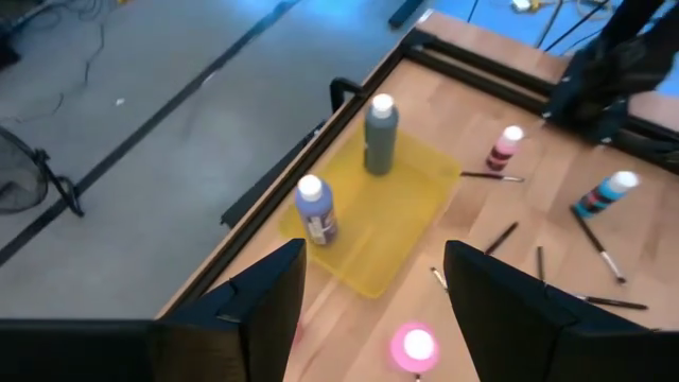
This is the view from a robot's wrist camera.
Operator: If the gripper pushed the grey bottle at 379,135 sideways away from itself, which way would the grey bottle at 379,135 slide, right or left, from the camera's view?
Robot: Right.
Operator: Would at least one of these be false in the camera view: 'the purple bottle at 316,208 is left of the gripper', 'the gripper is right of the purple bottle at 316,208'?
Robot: No.
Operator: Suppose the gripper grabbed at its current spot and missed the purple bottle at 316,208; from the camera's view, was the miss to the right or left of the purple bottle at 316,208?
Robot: Right.
